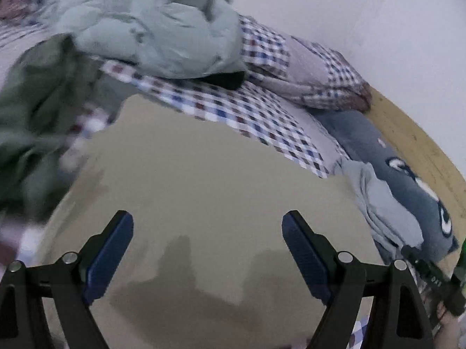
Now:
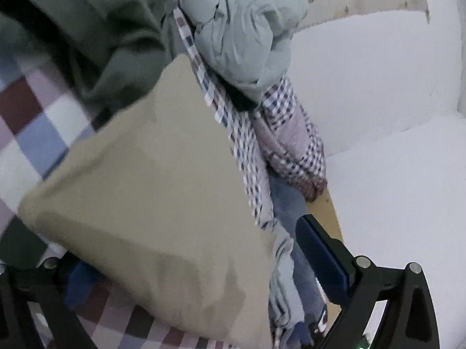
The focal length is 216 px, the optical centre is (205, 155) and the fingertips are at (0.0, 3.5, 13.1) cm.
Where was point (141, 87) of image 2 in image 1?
[59, 185]
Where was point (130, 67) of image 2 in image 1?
[37, 182]
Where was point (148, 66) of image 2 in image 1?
[46, 171]
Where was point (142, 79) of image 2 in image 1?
[51, 181]
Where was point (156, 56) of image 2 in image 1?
[46, 160]
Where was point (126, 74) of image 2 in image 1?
[38, 189]
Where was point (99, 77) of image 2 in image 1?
[26, 205]
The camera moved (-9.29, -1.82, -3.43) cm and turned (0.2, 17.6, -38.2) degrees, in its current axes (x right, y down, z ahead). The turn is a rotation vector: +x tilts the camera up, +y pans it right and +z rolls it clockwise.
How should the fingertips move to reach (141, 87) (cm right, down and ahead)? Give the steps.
In image 1: (59, 185)
Lens distortion: too large to triangulate
Estimated depth ≈ 12.6 cm
Right of the camera ≈ -4.0 cm
Down from the camera ≈ -4.2 cm
From the fingertips = (right, down, depth) - fingertips = (-4.0, -4.2, 12.6) - (0.0, 3.5, 13.1) = (-4.0, -7.7, -0.5) cm
Is that point where the fingertips would close? no
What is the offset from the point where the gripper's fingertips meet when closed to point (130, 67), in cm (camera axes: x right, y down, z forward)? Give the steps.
In image 1: (37, 182)
Lens distortion: too large to triangulate
Estimated depth ≈ 11.3 cm
Right of the camera ≈ -4.4 cm
Down from the camera ≈ -5.1 cm
From the fingertips = (right, down, depth) - fingertips = (-4.4, -5.1, 11.3) - (0.0, 3.5, 13.1) = (-4.4, -8.6, -1.8) cm
Is that point where the fingertips would close? no
